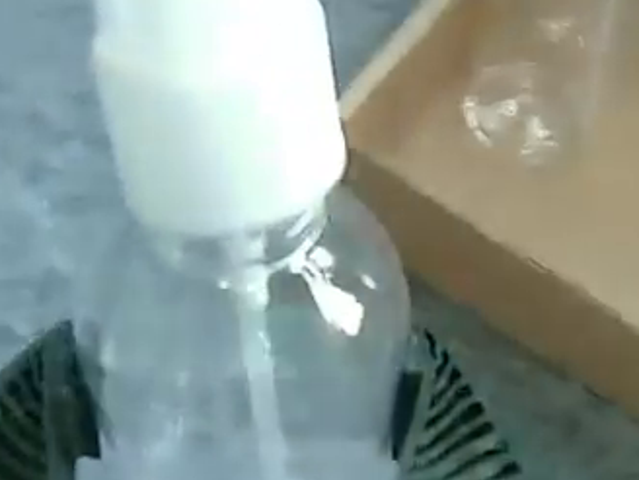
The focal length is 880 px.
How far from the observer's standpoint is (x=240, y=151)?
84 millimetres

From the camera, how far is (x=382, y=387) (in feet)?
0.380

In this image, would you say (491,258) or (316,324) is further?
(491,258)

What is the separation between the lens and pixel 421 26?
0.225m

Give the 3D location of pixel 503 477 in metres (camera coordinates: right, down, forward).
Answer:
(0.019, 0.025, 0.097)

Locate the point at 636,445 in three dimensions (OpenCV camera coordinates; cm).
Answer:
(7.4, 4.8, 21.7)

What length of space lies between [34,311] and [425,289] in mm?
101

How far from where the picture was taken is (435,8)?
228 millimetres

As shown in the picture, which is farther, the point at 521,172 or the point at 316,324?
the point at 521,172

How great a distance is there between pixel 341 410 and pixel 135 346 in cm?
2.8

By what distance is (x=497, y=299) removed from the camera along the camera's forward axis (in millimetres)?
215

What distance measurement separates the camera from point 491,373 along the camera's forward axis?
0.223m

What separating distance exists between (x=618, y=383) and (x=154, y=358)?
0.451 ft

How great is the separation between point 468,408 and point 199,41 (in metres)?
0.057

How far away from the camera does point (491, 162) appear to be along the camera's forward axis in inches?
10.00

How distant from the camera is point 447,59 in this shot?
25.3 centimetres

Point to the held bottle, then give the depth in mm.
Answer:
(230,280), 98 mm

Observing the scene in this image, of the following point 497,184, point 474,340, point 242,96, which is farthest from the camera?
point 497,184
